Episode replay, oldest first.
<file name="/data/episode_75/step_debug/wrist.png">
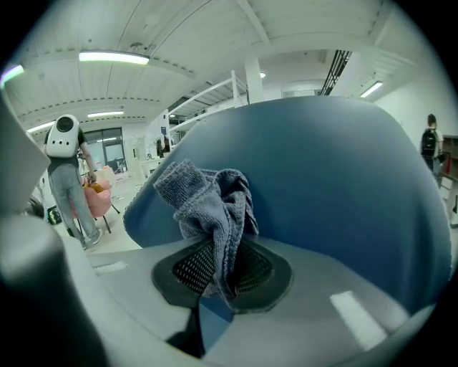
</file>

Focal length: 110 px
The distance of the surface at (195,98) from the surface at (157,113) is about 337 centimetres.
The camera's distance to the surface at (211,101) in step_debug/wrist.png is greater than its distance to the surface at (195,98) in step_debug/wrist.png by 29 centimetres.
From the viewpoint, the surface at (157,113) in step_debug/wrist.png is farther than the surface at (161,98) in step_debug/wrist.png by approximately 83 centimetres.
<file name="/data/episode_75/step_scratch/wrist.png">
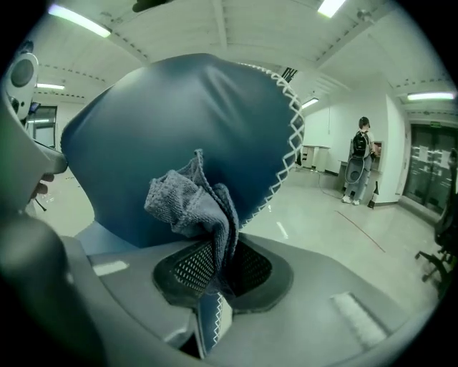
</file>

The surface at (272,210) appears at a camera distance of 117 centimetres.
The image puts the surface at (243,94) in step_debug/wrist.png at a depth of 174 centimetres.
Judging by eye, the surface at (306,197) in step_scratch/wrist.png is 154 centimetres from the camera.
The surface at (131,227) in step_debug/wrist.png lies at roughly 16 centimetres from the camera.
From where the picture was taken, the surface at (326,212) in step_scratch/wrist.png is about 109 centimetres away.
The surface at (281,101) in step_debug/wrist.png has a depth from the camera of 9 centimetres.
